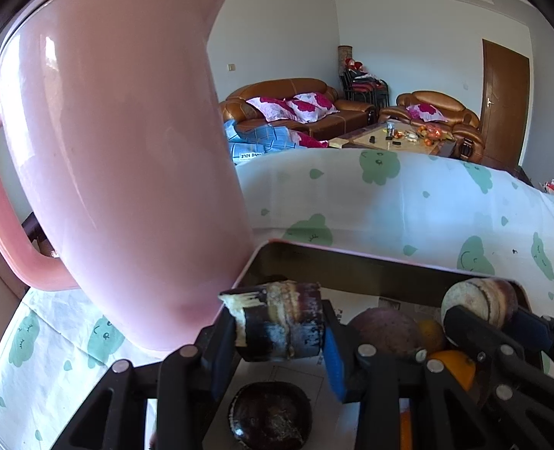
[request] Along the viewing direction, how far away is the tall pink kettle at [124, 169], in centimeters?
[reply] Roughly 8 centimeters from the viewpoint.
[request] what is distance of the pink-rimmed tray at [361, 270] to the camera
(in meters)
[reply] Its depth is about 0.15 meters.
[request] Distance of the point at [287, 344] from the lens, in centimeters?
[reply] The camera is 9 centimeters from the point at [287, 344].
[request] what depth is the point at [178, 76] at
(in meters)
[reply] 0.08 meters, roughly.
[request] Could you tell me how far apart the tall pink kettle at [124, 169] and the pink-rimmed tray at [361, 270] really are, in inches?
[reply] Around 6 inches.
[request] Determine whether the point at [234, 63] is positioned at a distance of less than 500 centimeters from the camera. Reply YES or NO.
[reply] YES
